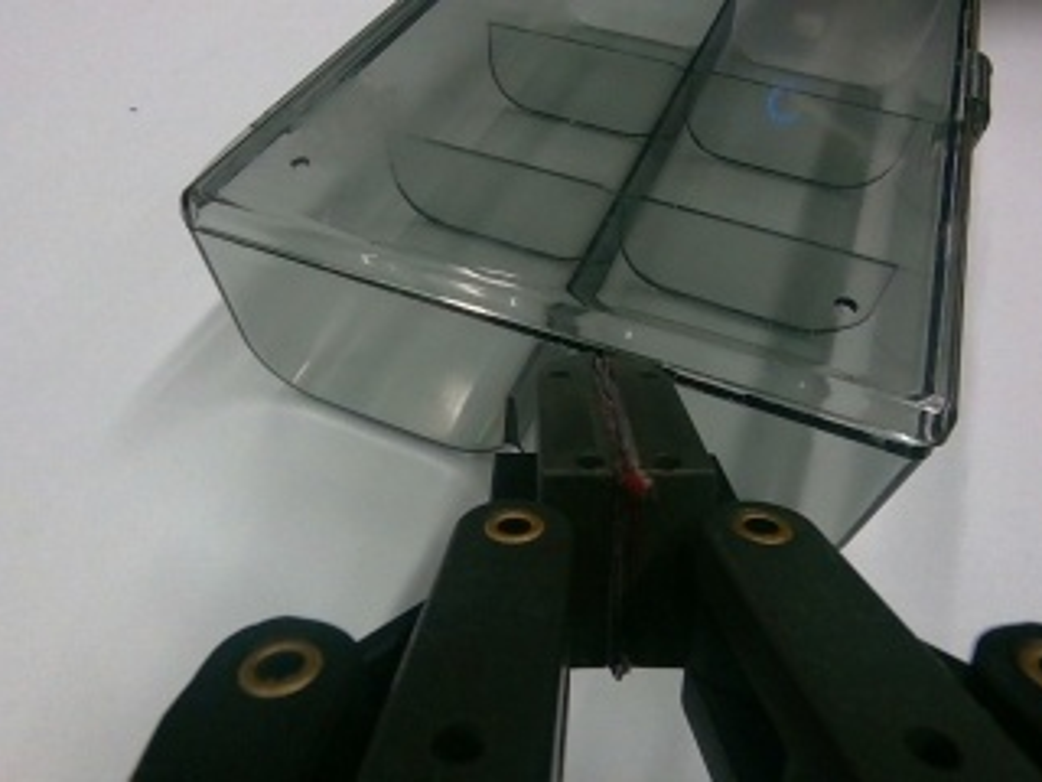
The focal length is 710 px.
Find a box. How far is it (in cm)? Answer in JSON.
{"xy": [685, 213], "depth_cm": 18.8}
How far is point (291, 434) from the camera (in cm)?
14.7
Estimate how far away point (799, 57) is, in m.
0.232
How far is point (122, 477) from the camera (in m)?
0.141
